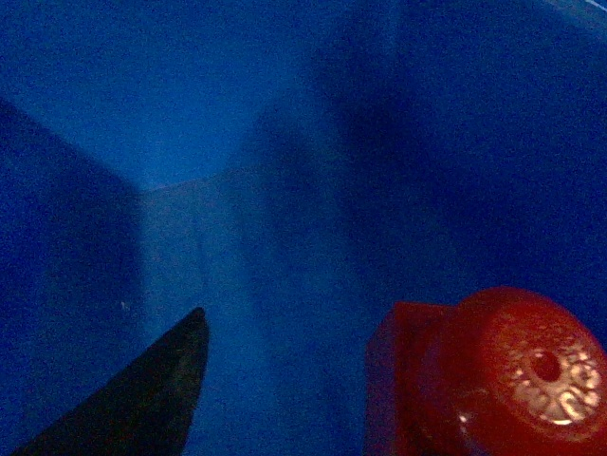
gripper advance to level with the dark blue bin @ (285, 142): 10.6 in
sideways offset of the dark blue bin @ (285, 142) from fingertips: left by 1.4 in
tool tip to the red block @ (493, 381): 1.6 in
